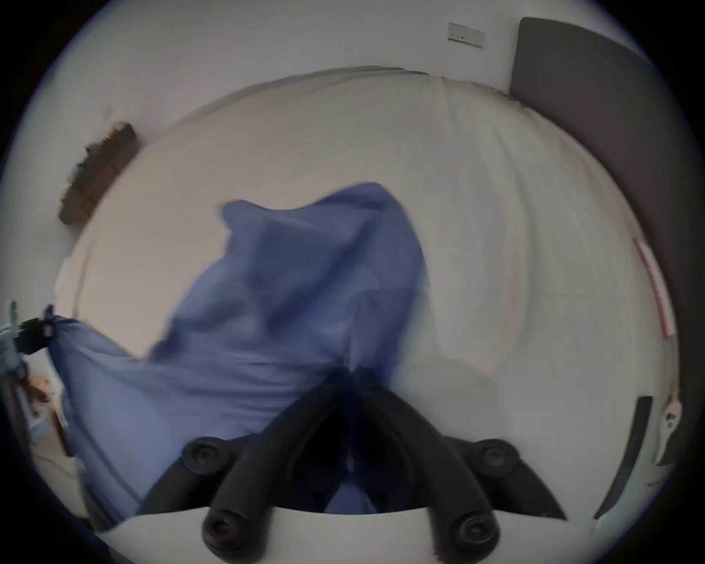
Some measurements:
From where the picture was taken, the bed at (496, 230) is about 14.5 cm away.
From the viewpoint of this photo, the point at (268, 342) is 12.6 cm away.
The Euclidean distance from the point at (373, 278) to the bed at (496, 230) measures 11.5 cm.
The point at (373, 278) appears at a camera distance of 13.5 cm.
